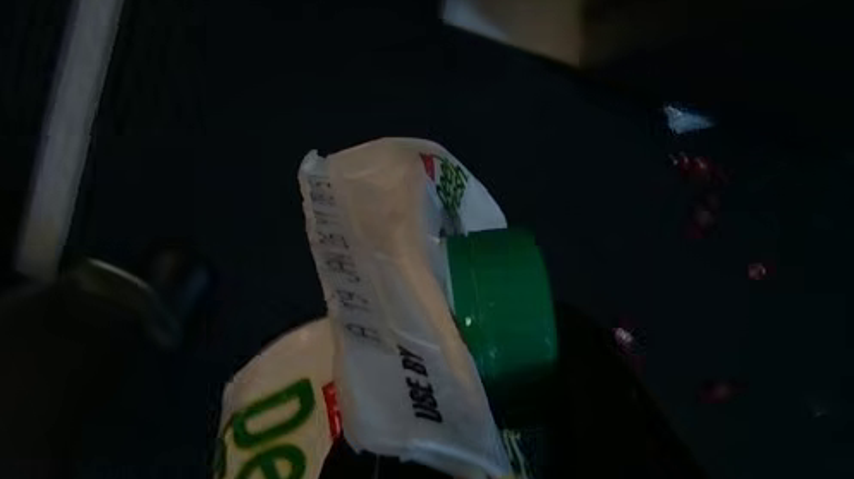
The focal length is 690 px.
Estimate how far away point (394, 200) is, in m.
0.089
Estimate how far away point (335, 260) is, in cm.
8.4
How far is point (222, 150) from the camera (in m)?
0.628
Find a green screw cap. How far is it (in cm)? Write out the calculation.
Position in the image: (504, 316)
Edge pixels: (490, 230), (522, 423)
Size in the image = sqrt((522 - 490)^2 + (423 - 230)^2) = 196 px
True size ≈ 2.5 cm
Depth = focal length * true size / size in the image = 690 * 2.5 / 196 = 8.8 cm
